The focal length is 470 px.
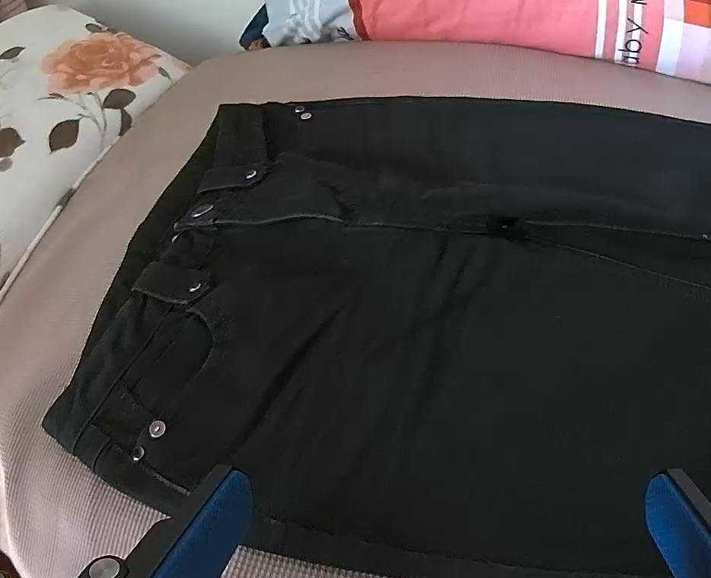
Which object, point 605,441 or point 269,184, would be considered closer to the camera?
point 605,441

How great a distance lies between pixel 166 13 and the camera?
66.2 cm

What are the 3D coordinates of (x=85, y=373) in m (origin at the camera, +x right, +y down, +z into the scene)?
(-0.176, 0.048, 0.262)

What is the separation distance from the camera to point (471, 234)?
0.278m

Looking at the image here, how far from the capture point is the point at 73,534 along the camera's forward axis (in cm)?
21.3

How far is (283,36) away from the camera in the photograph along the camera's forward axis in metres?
0.578

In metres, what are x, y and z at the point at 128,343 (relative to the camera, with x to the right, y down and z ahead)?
(-0.145, 0.030, 0.270)

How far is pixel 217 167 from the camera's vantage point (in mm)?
374

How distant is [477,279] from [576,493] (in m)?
0.130

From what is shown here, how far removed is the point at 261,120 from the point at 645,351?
36.7 centimetres

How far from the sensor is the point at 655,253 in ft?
0.831

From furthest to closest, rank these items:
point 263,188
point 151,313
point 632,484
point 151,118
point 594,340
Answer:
point 151,118 > point 263,188 > point 151,313 > point 594,340 > point 632,484

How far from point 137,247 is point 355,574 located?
27.7 cm

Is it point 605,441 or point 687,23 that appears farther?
point 687,23

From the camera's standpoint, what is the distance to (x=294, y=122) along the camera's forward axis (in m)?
0.411

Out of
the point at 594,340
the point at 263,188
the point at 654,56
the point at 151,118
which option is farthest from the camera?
the point at 151,118

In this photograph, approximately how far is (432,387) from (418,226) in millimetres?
104

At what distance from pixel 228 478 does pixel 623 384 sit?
7.77 inches

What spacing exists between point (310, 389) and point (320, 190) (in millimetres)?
133

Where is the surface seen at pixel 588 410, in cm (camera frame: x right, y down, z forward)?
(11.3, 5.9, 20.4)

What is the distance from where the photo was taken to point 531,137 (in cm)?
34.4

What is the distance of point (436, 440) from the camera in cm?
21.1
